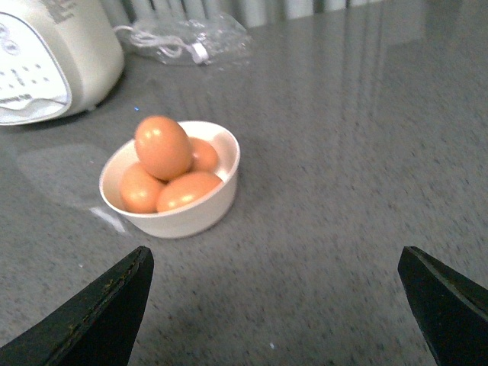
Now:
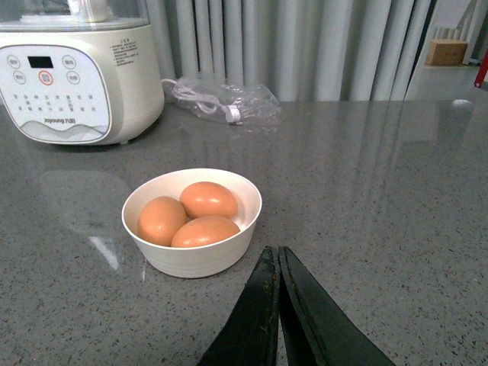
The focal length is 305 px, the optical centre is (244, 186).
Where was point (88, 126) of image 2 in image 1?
[46, 99]
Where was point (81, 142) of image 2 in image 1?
[46, 118]
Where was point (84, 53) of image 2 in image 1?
[12, 16]
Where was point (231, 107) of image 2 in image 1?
[196, 46]
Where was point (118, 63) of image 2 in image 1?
[56, 20]
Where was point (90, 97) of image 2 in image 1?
[37, 66]
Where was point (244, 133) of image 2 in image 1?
[215, 72]
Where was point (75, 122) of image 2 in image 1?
[31, 97]
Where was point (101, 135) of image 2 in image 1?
[64, 105]
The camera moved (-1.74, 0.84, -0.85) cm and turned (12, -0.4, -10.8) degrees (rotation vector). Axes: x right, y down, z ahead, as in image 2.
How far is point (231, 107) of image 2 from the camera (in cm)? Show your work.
In image 1: (196, 46)
Lens distortion: small
With the camera's turn undone = (196, 46) rotated by (-12, 0.4, 10.8) degrees = (221, 112)
Parallax in x = 221 - 231 = -10 px
Pixels from centre = 221 - 244 = -23 px
Depth = (focal length * move right - pixels from centre * move ahead) / parallax = (305 * (-1.74) - (-23) * (-0.85)) / (-10) = (-530.7 - 19.55) / (-10) = -550.25 / (-10) = 55.0 cm
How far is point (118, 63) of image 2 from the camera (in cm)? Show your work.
In image 1: (56, 20)
Lens distortion: small
With the camera's turn undone = (56, 20) rotated by (-12, 0.4, 10.8) degrees = (102, 68)
Parallax in x = 102 - 118 = -16 px
Pixels from centre = 102 - 244 = -142 px
Depth = (focal length * move right - pixels from centre * move ahead) / parallax = (305 * (-1.74) - (-142) * (-0.85)) / (-16) = (-530.7 - 120.7) / (-16) = -651.4 / (-16) = 40.7 cm
